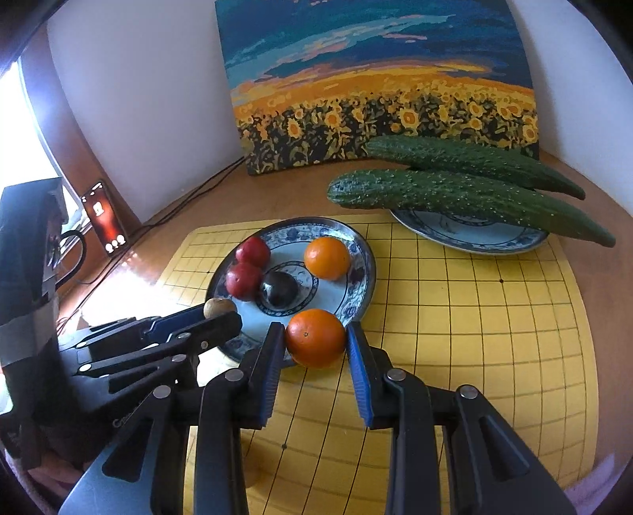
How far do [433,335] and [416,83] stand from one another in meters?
0.317

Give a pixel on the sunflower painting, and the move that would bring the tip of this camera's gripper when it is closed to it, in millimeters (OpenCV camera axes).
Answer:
(379, 87), offset (84, -284, 134)

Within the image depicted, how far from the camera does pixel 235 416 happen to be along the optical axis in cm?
6.2

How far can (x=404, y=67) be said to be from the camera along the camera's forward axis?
235 millimetres

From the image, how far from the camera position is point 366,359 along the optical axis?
8.8cm

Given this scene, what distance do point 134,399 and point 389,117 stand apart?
14.97 inches

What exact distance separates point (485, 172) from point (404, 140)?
9.8 cm

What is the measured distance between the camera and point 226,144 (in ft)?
1.401

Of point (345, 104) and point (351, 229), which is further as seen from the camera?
point (345, 104)

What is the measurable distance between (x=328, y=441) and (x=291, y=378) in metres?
0.051

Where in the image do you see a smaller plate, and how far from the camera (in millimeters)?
(474, 235), 175 millimeters

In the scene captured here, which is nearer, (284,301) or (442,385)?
(442,385)

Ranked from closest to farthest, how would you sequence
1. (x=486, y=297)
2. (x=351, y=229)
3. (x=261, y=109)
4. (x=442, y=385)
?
(x=442, y=385) → (x=486, y=297) → (x=351, y=229) → (x=261, y=109)

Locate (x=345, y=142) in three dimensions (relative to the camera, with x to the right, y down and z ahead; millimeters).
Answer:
(40, -181, 323)

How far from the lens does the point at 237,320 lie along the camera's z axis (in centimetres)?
15.1

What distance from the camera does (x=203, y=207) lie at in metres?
0.382

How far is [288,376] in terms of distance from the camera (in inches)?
6.08

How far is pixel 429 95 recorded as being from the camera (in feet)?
0.812

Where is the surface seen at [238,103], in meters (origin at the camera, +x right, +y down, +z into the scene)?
(-0.134, -0.273, 0.326)
